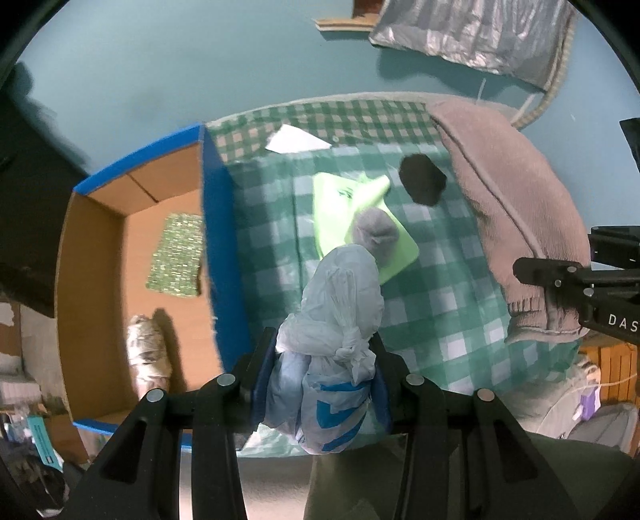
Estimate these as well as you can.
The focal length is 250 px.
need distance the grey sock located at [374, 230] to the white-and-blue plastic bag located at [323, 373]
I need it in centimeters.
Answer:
18.9
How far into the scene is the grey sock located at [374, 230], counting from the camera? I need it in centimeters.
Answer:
24.8
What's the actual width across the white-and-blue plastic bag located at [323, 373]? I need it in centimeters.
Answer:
3.9
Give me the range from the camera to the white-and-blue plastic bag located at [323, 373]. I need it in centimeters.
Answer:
8.5
